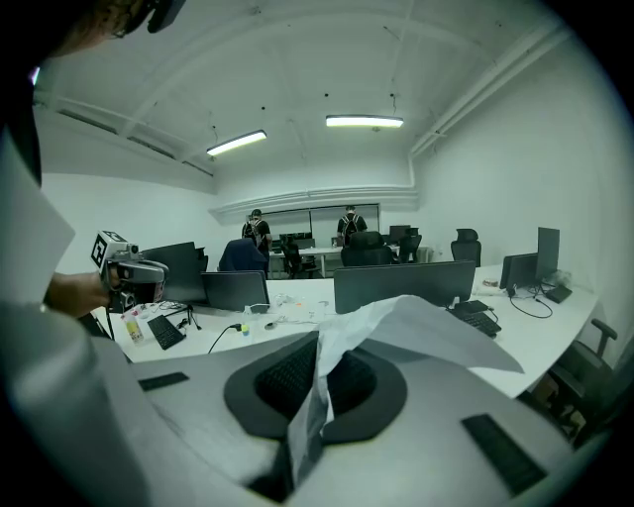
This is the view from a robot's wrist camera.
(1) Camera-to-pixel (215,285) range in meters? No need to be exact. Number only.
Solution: 0.8
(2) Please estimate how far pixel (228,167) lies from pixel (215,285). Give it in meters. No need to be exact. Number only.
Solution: 4.3
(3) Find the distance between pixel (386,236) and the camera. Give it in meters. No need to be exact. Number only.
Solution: 3.4
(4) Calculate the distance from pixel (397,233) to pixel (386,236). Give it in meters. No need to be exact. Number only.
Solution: 0.3
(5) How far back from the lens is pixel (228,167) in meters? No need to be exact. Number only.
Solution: 3.5
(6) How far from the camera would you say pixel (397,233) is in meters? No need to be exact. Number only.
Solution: 3.2
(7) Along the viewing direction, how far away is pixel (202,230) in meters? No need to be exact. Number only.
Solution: 3.3
